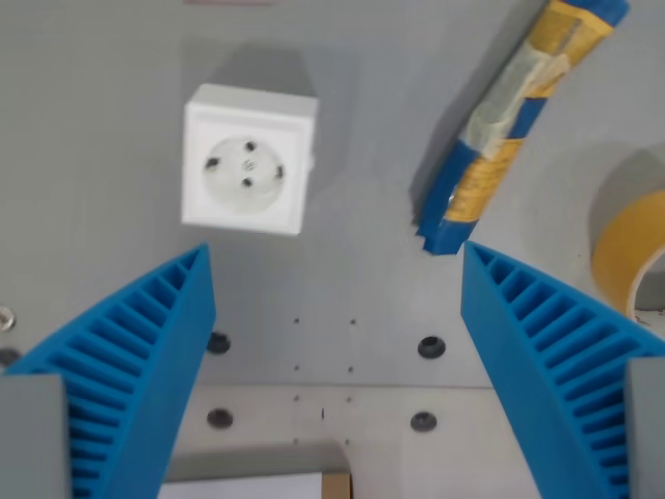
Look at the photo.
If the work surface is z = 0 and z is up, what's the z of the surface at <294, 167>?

About 5.0 centimetres.

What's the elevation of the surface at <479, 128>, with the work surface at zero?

About 2.8 centimetres.

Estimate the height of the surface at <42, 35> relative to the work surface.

About 0.0 centimetres.

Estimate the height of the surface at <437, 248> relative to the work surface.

About 3.3 centimetres.

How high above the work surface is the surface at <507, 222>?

About 0.0 centimetres.

